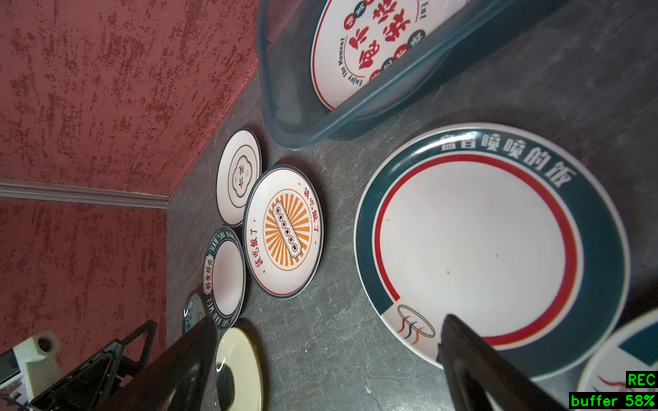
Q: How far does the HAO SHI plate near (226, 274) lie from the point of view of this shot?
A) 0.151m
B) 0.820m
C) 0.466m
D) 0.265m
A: C) 0.466m
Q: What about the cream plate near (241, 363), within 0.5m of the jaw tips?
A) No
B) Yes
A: B) Yes
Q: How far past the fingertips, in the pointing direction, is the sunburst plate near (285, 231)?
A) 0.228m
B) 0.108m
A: A) 0.228m
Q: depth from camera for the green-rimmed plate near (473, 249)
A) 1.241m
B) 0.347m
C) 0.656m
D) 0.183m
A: D) 0.183m
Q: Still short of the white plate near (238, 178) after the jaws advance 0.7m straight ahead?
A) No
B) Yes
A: A) No
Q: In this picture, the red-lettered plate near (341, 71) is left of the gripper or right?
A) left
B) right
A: B) right
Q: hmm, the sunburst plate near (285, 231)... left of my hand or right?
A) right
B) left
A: B) left
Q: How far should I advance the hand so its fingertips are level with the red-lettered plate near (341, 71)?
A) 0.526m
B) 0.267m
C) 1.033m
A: B) 0.267m
